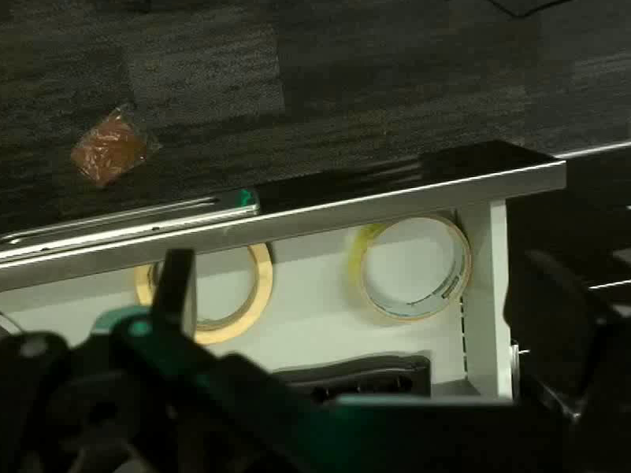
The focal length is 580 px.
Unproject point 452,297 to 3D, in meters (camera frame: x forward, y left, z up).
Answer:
(0.462, -0.105, -0.047)

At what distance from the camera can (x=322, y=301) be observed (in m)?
0.466

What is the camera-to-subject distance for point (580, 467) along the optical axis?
0.074 m

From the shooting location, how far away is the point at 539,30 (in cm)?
132.0

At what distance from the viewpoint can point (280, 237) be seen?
0.374 m

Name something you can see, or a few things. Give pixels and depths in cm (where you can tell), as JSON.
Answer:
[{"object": "masking-tape roll", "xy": [261, 274]}, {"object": "drawer", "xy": [306, 297], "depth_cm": 46.4}]

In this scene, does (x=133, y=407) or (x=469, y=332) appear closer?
(x=133, y=407)

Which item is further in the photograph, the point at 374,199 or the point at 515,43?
the point at 515,43

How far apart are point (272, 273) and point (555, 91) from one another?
112.0 centimetres

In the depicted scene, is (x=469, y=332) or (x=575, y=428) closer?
(x=575, y=428)

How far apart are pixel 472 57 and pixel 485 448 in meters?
1.336

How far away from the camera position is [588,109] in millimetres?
1370

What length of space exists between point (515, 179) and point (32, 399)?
363 mm

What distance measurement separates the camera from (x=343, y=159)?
1.337m

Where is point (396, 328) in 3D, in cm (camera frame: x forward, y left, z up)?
(48.0, -6.5, -7.5)

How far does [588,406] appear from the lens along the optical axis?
3.54 inches

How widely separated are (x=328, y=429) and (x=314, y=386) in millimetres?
395

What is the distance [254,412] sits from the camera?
0.270 feet
